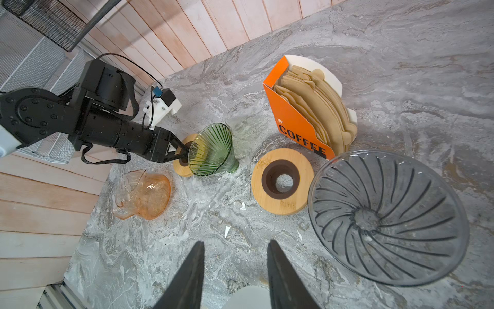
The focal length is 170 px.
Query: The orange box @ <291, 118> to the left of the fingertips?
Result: No
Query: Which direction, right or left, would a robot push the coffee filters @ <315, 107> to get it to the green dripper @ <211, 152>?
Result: Left
